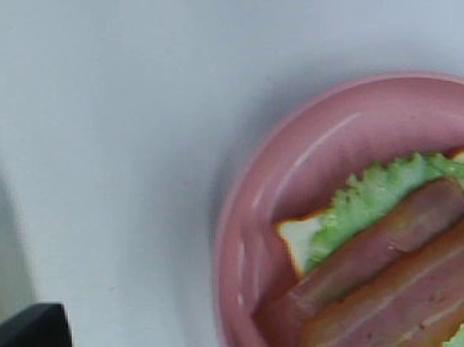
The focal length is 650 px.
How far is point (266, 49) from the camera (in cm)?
34.3
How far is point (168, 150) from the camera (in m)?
0.331
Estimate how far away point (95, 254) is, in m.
0.321
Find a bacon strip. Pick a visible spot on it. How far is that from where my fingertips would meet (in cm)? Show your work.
Where the fingertips would meet: at (321, 345), depth ~ 12.1 cm
Bacon strip: at (382, 331), depth ~ 30.1 cm
Forward = object depth - fingertip depth = 30.1 - 12.1 = 18.0 cm
Right of the fingertips ~ 2.8 cm
Down from the fingertips ~ 4.1 cm
Distance = sqrt(forward**2 + right**2 + down**2) = sqrt(18.0**2 + 2.8**2 + 4.1**2) = 18.7 cm
